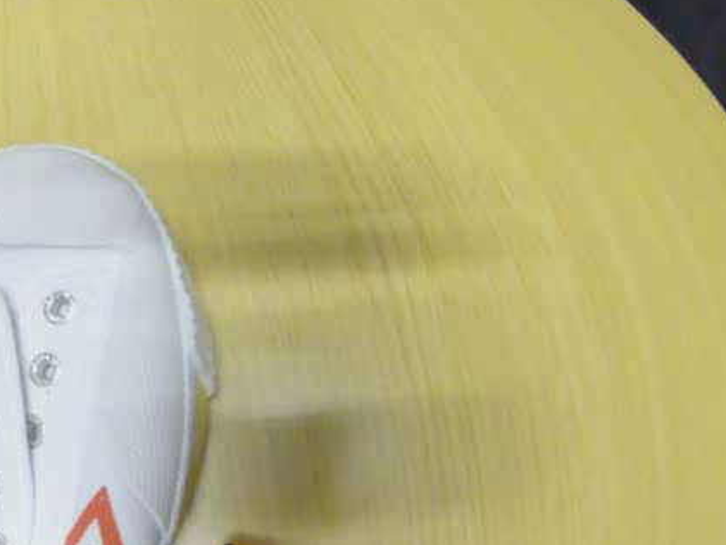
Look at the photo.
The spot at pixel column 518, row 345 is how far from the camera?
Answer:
It's 18.8 cm away.
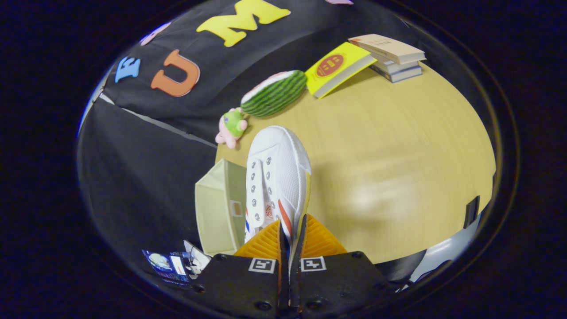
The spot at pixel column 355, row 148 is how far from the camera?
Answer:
It's 30.6 cm away.
